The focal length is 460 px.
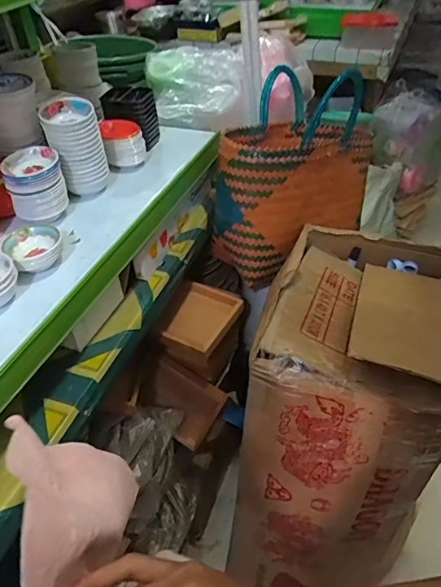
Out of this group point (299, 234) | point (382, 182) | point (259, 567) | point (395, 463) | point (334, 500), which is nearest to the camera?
point (395, 463)

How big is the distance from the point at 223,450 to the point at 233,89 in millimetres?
956

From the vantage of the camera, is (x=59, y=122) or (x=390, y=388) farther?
(x=59, y=122)

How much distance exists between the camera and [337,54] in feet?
6.626

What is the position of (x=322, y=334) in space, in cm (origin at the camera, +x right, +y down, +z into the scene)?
(17.3, 6.9, 78.1)

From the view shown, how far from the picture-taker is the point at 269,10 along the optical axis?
2.125 metres

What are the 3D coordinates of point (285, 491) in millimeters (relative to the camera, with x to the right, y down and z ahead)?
(121, 372, 867)

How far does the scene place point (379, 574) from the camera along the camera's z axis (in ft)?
3.405

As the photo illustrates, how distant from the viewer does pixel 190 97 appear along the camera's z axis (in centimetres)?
114.7

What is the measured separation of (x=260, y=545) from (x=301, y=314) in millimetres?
553

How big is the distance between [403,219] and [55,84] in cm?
164.5

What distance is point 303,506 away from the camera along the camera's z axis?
34.37 inches

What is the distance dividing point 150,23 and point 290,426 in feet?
7.038

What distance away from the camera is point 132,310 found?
80.9 cm

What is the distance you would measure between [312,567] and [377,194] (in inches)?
54.94

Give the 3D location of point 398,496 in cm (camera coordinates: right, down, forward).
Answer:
(31.7, 36.1, 82.2)

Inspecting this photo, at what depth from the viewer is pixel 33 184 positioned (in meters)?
0.735

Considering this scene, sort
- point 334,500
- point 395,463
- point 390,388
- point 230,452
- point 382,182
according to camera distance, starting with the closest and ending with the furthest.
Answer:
point 390,388 → point 395,463 → point 334,500 → point 230,452 → point 382,182

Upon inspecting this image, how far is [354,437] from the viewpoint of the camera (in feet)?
2.430

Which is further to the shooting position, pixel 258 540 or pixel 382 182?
pixel 382 182

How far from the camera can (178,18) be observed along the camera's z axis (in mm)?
2223

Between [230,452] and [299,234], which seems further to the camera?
[230,452]

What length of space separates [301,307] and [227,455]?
2.159 feet
